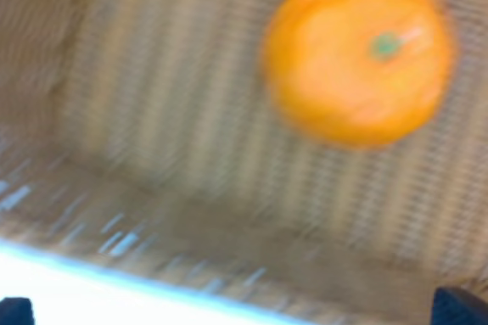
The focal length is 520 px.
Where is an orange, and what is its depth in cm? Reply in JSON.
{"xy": [356, 62], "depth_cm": 20.7}
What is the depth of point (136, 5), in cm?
24.5
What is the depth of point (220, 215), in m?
0.25
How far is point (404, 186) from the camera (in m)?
0.27
